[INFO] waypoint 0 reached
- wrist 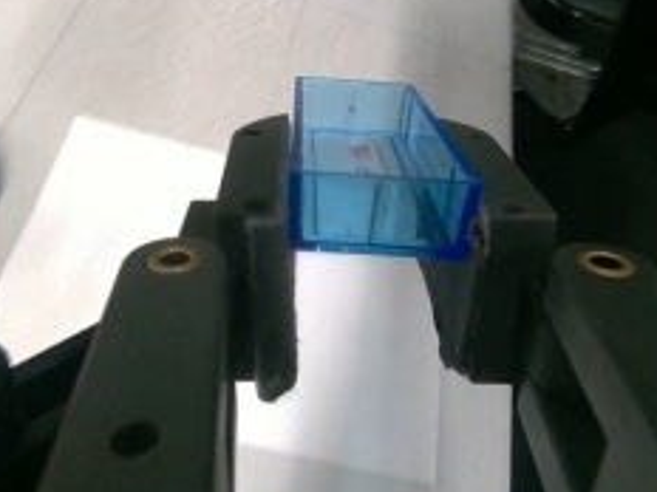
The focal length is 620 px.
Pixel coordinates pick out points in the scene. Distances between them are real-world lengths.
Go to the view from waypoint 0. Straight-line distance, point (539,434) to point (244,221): 4.8 cm.
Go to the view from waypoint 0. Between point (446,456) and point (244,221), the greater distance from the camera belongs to point (446,456).
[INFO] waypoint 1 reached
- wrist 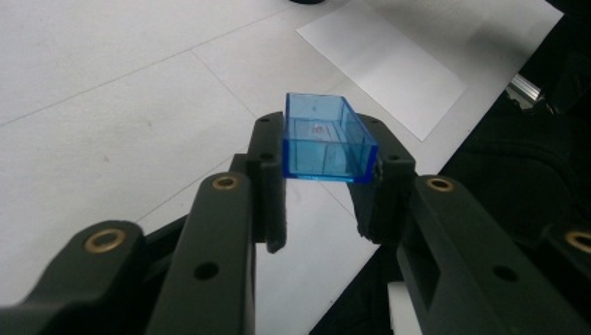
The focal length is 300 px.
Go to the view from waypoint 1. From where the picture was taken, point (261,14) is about 27.1 cm away.
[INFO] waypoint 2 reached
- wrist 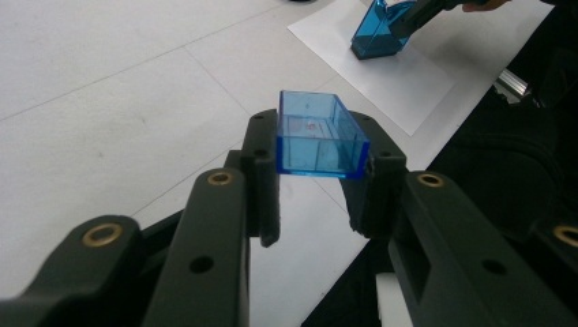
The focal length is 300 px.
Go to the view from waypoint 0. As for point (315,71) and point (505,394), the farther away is point (315,71).
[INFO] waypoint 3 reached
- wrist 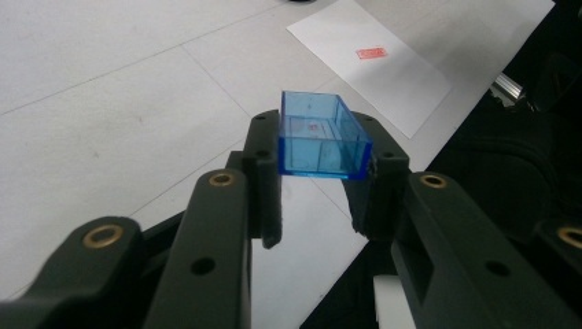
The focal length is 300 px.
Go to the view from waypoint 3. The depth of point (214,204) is 6.9 cm.
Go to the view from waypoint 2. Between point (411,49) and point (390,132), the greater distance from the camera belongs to point (411,49).
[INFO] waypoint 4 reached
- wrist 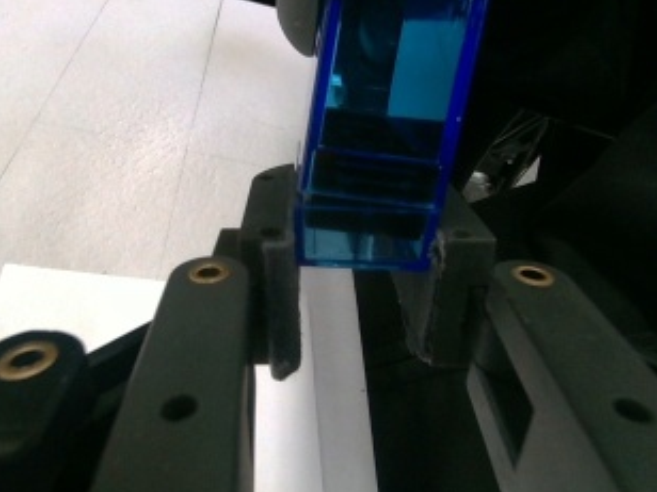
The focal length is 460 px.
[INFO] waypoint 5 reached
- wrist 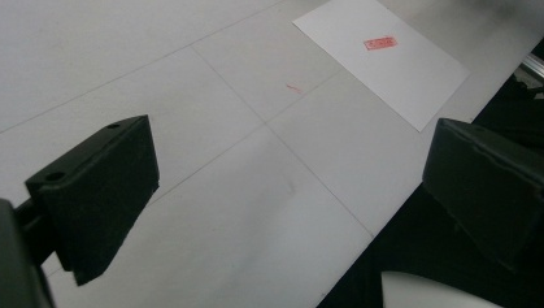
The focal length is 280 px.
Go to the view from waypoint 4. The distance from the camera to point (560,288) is 7.7 cm.
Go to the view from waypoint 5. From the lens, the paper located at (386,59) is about 26.0 cm away.
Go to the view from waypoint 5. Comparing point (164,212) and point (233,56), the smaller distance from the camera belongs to point (164,212).
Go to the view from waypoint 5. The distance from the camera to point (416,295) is 20.3 cm.
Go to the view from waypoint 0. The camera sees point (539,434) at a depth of 8.3 cm.
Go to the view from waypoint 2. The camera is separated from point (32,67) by 18.8 cm.
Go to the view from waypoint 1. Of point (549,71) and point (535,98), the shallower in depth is point (549,71).
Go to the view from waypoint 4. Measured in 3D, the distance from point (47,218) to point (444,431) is 23.0 cm.
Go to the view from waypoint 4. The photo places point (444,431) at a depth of 22.9 cm.
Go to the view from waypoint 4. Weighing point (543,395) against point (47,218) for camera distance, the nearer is point (543,395).
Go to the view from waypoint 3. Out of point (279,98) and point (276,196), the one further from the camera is point (279,98).
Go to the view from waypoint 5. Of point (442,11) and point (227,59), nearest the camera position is point (227,59).
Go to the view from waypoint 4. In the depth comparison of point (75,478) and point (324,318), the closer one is point (75,478).
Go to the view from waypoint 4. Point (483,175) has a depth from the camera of 103.9 cm.
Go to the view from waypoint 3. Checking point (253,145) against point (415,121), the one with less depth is point (253,145).
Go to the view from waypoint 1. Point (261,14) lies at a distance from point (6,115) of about 19.9 cm.
